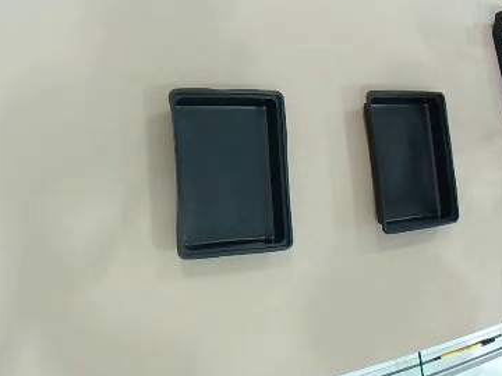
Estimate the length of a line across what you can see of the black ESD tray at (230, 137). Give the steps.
Real size ~ 19.0 cm
Edges: (227, 91), (235, 254)
Size in the image = sqrt((235 - 227)**2 + (254 - 91)**2) = 163 px
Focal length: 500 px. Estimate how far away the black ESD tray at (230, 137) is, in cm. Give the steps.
Depth = focal length * real size / size in the image = 500 * 19.0 / 163 = 58.3 cm
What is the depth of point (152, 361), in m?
0.574
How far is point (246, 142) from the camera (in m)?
0.593
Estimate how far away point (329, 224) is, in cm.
63.9
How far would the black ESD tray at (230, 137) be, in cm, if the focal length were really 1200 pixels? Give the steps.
Depth = focal length * real size / size in the image = 1200 * 19.0 / 163 = 139.9 cm
